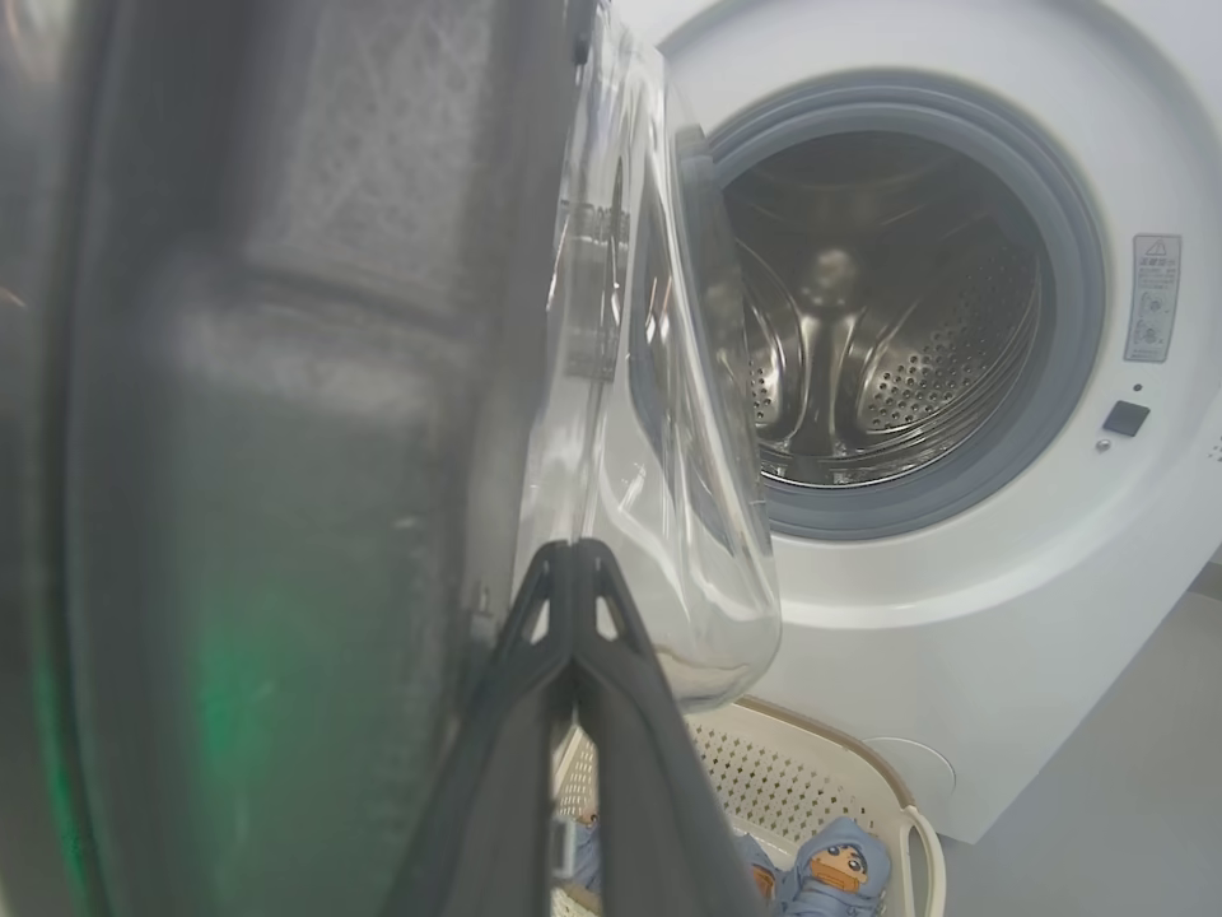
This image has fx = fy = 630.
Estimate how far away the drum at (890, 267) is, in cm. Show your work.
Real size ≈ 24.9 cm
Edge pixels: (877, 132), (912, 473)
Apparent size = √((912 - 877)² + (473 - 132)²) = 343 px
Distance = focal length · real size / apparent size = 630 · 24.9 / 343 = 45.7 cm
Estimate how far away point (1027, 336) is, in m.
0.41
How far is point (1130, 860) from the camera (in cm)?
60.3
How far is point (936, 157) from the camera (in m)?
0.38
